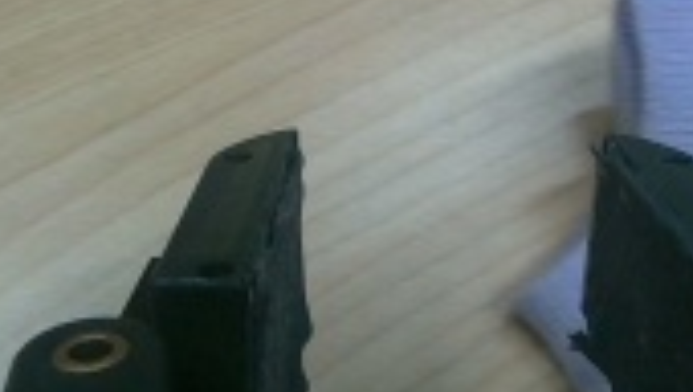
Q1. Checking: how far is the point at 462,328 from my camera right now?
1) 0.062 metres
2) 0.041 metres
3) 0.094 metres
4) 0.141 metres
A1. 4

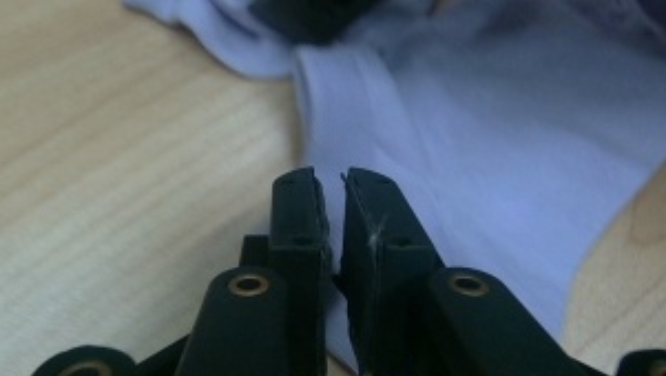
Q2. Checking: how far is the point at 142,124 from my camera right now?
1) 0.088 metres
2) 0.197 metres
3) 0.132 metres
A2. 3

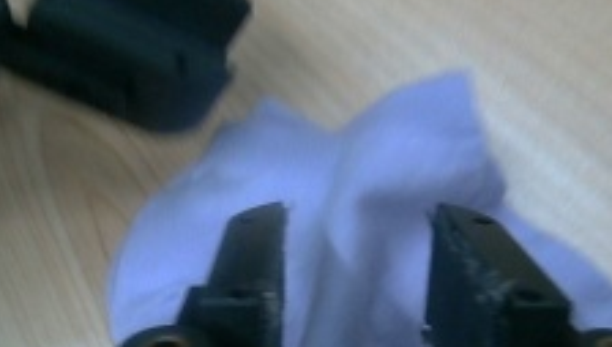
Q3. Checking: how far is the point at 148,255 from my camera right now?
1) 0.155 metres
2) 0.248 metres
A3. 1

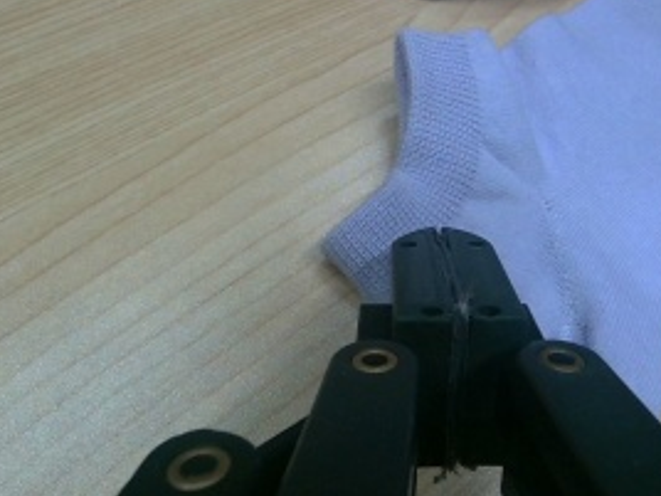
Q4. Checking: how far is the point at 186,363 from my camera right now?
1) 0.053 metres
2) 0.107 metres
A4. 2

